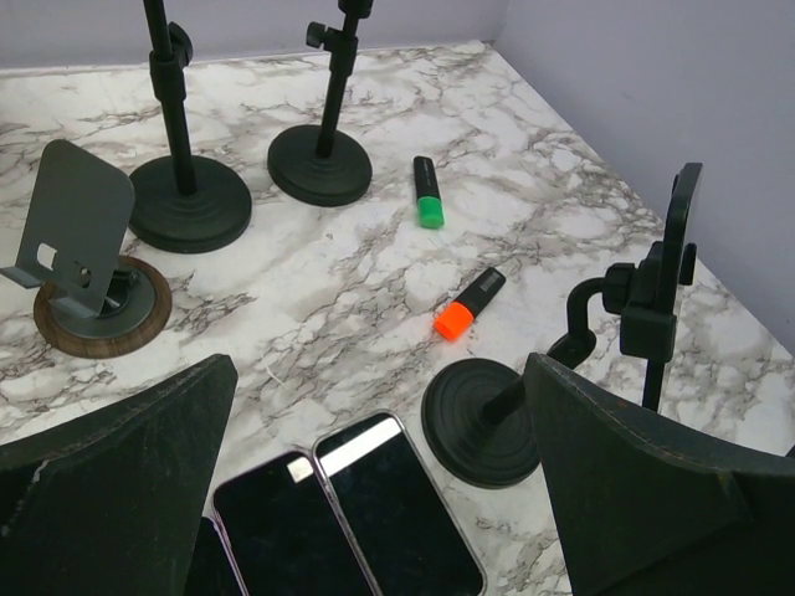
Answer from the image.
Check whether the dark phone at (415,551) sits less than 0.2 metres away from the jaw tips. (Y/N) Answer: N
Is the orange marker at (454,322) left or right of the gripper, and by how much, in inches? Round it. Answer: 2 inches right.
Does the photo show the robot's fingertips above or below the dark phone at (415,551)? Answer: The robot's fingertips appear above the dark phone at (415,551) in the photo.
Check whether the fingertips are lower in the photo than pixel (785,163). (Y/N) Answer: Y.
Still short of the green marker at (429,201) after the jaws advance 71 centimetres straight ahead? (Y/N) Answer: N
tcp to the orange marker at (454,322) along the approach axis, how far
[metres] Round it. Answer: Still 0.20 metres.
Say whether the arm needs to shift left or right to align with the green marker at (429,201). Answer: Right, as far as I can tell.
